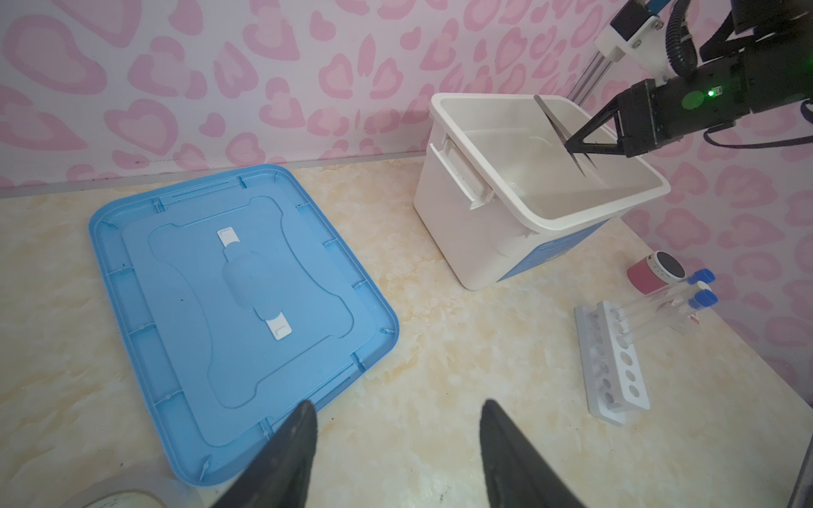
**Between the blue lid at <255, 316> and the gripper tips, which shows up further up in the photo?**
the blue lid at <255, 316>

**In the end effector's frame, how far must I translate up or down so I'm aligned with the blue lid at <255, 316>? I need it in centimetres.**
12cm down

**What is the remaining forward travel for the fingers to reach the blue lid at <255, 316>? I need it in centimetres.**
20cm

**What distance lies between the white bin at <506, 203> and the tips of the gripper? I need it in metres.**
0.25m

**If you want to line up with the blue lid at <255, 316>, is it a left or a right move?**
left

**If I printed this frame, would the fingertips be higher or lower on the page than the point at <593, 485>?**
higher

